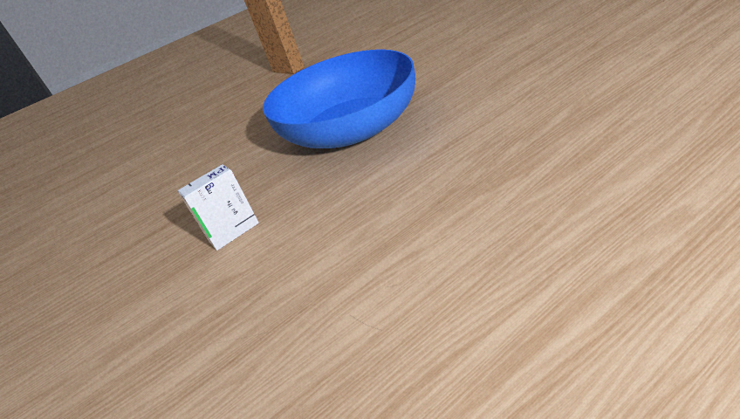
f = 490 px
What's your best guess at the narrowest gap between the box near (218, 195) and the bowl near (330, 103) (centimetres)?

6.6

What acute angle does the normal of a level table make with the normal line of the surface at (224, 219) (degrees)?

90

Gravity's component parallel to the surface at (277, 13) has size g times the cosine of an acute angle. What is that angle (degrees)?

0

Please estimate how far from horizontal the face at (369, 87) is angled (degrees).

38

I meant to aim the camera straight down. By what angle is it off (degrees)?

54

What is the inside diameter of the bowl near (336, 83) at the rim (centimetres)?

13.4

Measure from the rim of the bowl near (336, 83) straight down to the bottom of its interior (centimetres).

3.8

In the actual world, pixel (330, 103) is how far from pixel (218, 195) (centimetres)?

18.7

